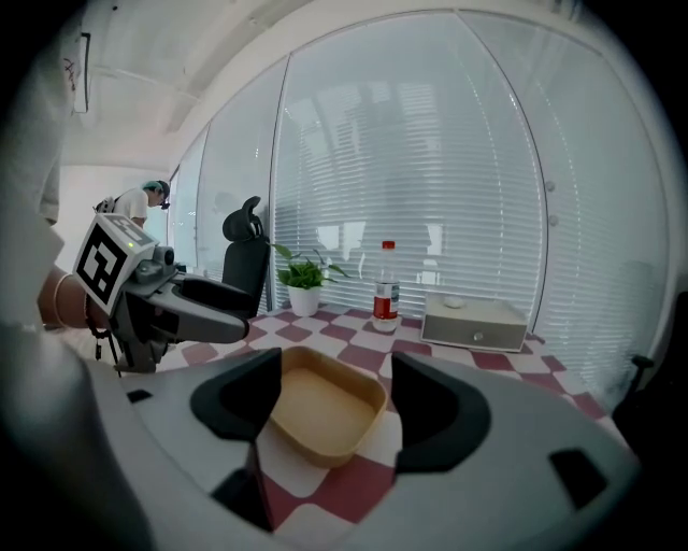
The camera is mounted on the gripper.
distance between the spot at (424,240) and the container at (324,413) = 496 millimeters
measured depth of the container at (324,413) = 165 millimeters
the spot at (374,129) distance from lens = 456 millimeters
the spot at (471,333) or the spot at (223,160) in front = the spot at (471,333)
measured distance the spot at (227,262) to the spot at (223,160) = 791 millimeters
range to the spot at (227,262) = 744 millimeters
the spot at (471,333) to the spot at (286,397) dist = 364 millimeters
Distance (the spot at (316,263), the spot at (374,129)) = 554 millimeters
